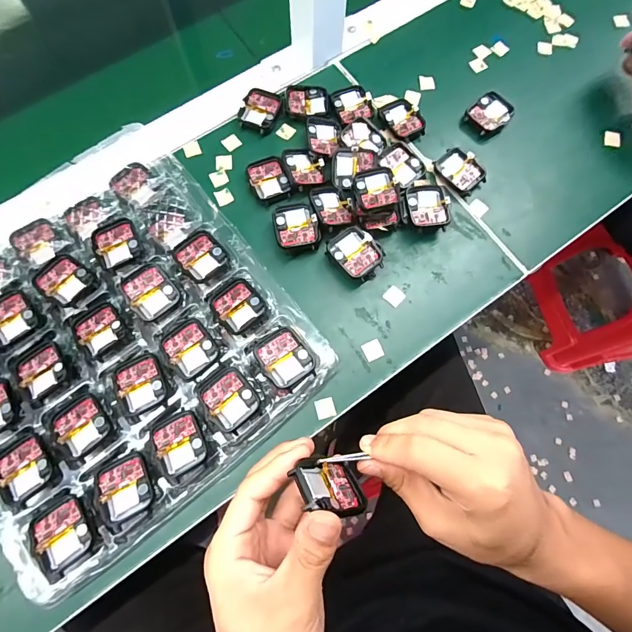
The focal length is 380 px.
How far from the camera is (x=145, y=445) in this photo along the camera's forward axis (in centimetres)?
28.9

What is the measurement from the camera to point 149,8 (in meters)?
0.663

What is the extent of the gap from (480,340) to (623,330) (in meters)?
0.319

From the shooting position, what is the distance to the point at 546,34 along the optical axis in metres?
0.422

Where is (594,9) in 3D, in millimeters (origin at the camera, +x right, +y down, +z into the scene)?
(313, -345, 429)

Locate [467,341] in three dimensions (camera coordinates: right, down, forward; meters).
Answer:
(0.430, 0.072, 1.080)

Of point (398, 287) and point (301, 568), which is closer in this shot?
point (301, 568)

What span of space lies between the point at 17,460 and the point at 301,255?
0.274 m

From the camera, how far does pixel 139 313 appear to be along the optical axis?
31.3cm

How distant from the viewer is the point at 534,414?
1.055 m

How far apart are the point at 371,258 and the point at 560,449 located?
3.343ft

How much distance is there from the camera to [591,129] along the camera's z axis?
40.0 cm

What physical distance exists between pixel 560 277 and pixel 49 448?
1308 millimetres

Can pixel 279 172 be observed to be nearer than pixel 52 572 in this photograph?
No

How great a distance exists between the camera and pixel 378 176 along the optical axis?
34.7 cm

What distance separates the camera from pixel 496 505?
0.206 metres

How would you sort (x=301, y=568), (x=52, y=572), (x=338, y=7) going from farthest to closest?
(x=338, y=7) → (x=52, y=572) → (x=301, y=568)

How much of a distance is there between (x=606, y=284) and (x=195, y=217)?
131.4cm

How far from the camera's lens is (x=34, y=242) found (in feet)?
1.105

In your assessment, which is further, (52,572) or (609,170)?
(609,170)

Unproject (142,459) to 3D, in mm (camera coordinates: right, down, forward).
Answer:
(-131, 108, 287)

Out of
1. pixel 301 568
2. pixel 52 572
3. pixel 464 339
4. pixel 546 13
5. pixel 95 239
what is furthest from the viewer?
pixel 464 339

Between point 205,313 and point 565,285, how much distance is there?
1.206m
